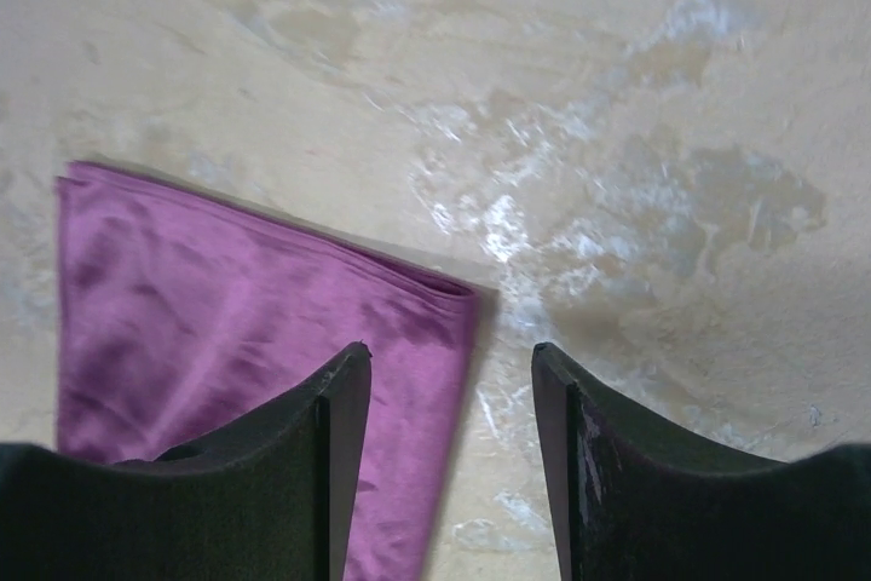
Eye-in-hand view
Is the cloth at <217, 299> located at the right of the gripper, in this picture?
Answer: Nope
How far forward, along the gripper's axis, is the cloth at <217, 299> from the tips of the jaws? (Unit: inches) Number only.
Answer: 2.8
